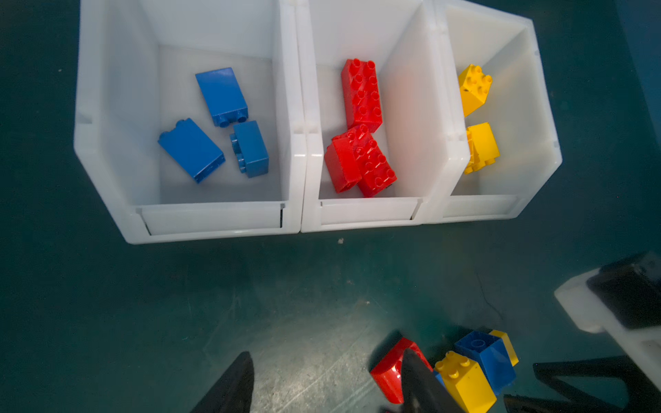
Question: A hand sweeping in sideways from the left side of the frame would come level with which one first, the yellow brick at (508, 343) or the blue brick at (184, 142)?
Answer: The blue brick.

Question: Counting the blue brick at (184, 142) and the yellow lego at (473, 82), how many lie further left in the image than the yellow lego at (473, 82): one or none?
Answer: One.

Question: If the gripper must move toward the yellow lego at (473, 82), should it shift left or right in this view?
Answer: Right.

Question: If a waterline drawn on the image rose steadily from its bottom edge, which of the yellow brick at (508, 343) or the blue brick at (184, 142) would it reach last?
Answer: The blue brick.

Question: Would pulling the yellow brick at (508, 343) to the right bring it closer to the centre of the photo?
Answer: No.

